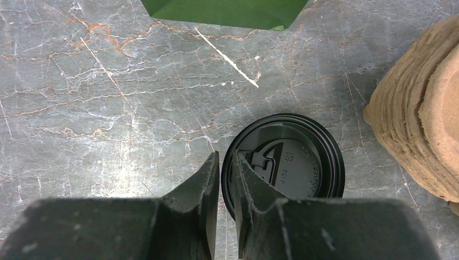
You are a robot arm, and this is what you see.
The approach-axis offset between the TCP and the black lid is 22 mm.
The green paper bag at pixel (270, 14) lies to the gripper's right.
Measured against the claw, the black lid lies right.
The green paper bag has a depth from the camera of 166 mm.
